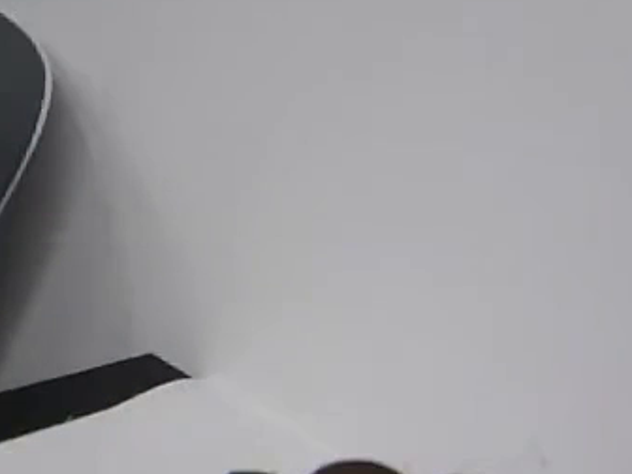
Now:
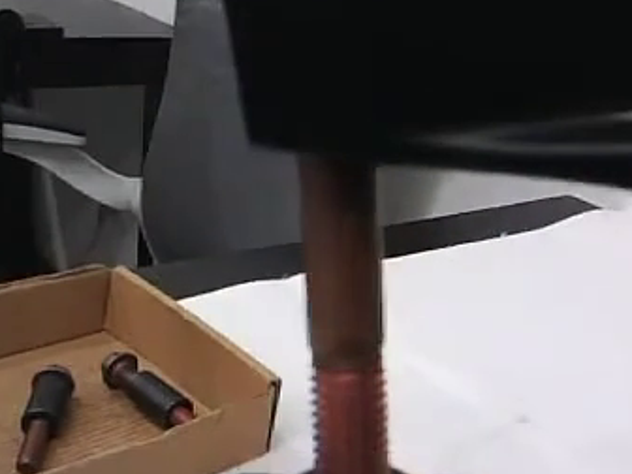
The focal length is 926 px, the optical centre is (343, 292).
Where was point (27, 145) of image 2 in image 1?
out of view
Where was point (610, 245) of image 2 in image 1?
[181, 426]
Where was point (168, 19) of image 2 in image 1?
out of view
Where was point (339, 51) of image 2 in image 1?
moved
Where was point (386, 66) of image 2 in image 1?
moved
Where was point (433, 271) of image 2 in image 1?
out of view
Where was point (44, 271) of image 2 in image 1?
out of view
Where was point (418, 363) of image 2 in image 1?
out of view
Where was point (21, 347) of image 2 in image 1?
out of view
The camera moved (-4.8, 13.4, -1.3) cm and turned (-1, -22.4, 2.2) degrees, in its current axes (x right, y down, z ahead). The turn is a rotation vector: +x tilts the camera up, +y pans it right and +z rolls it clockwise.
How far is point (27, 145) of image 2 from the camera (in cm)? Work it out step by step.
In image 1: out of view, so can't triangulate
Depth: about 123.5 cm
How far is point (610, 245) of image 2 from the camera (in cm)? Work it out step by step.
In image 1: (181, 426)
Lens distortion: small
With the camera's turn undone = (181, 426) rotated by (1, 22.4, -2.2) degrees = (553, 410)
Shift in y = 410 - 245 = 165 px
Pixels from centre = 410 - 292 = 118 px
Depth = (focal length * move down - pixels from centre * move ahead) / shift = (926 * 13.4 - 118 * (-1.3)) / 165 = (12408.4 - (-153.4)) / 165 = 12561.8 / 165 = 76.1 cm
